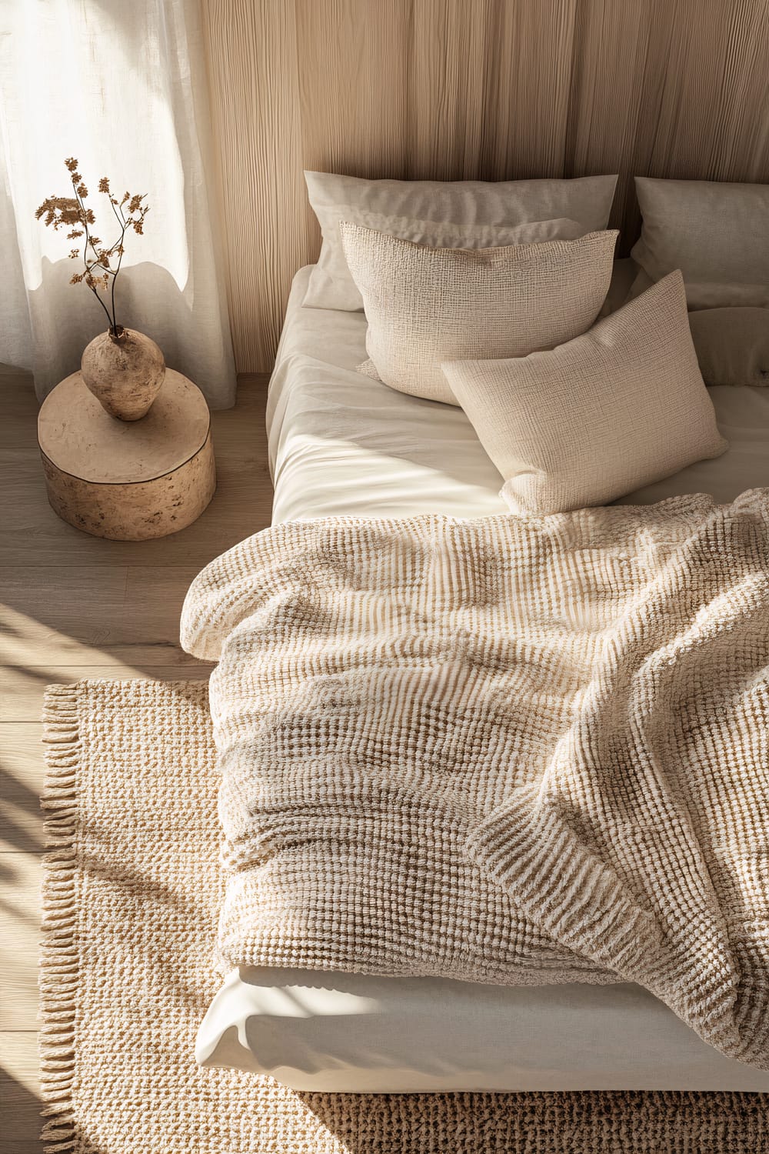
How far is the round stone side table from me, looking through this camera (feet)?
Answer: Approximately 11.0 ft.
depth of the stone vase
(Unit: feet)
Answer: The depth is 10.7 ft.
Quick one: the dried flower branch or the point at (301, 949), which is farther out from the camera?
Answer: Looks like the dried flower branch.
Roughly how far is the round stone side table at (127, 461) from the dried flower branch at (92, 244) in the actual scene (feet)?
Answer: ~1.6 ft
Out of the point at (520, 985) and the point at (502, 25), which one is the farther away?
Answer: The farther one is the point at (502, 25).
